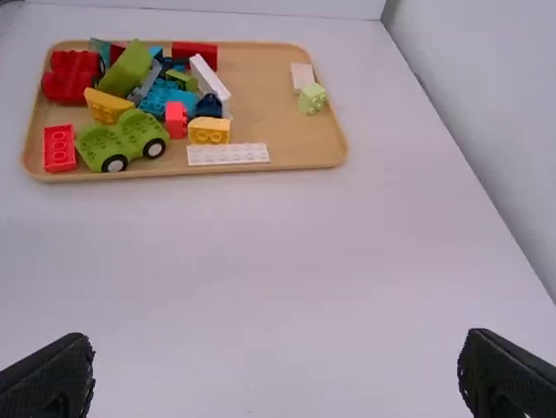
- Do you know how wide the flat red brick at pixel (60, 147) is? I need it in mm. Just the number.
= 33
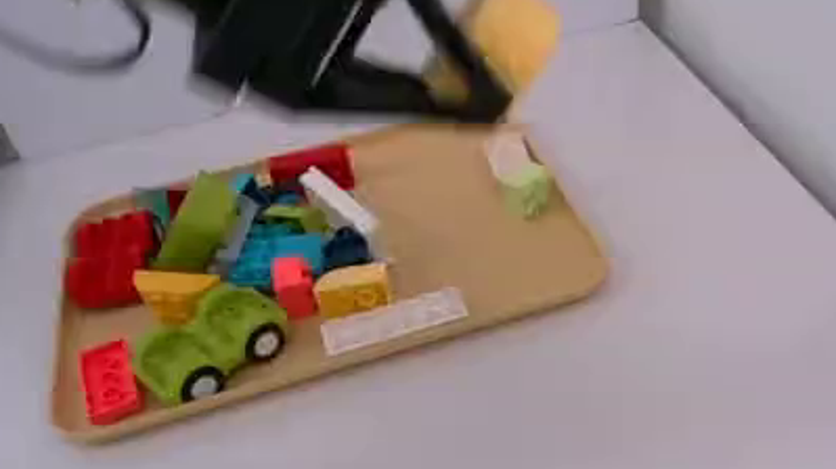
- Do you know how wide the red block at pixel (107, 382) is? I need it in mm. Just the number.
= 35
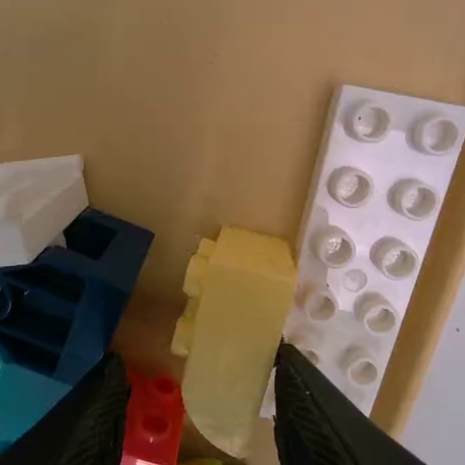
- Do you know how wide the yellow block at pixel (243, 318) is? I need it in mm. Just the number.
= 24
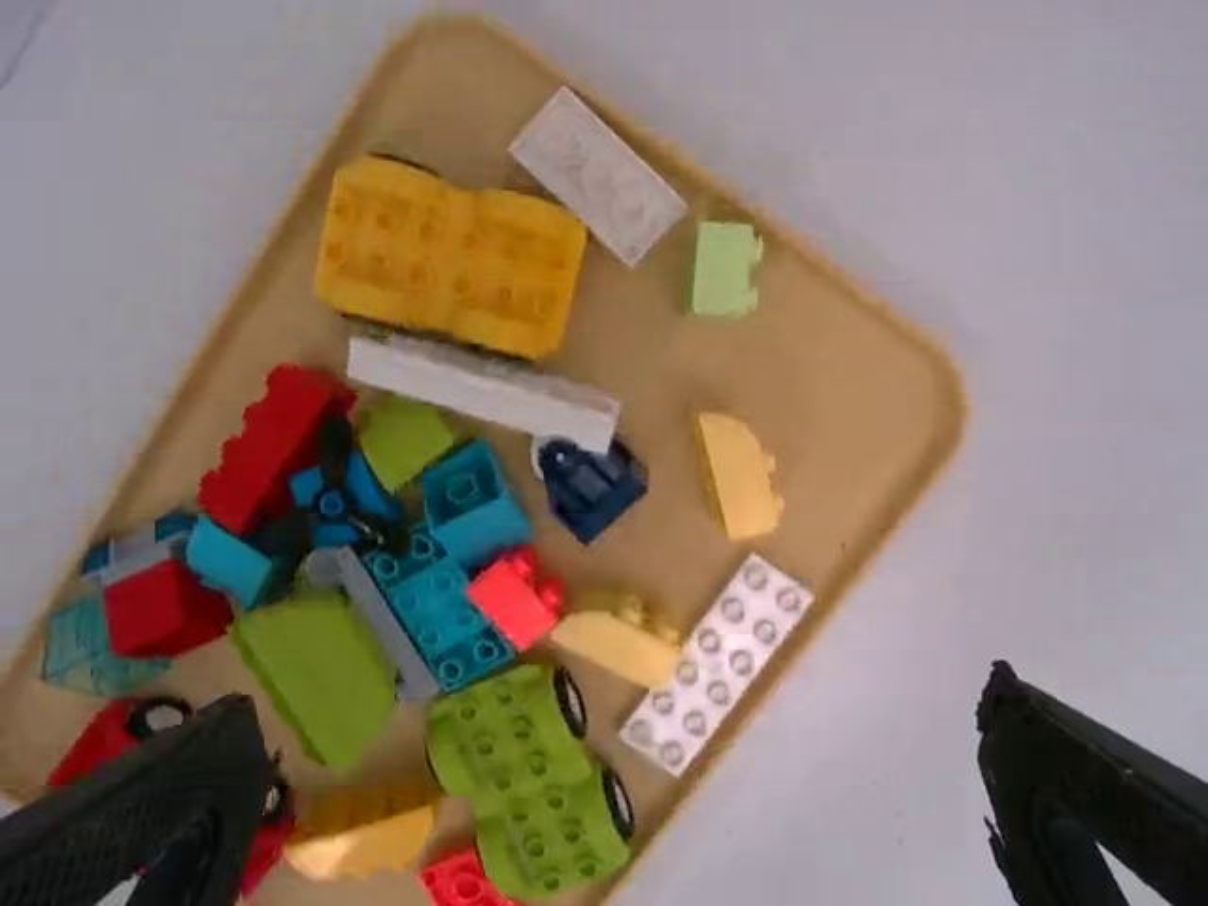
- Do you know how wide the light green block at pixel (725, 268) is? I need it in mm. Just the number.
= 21
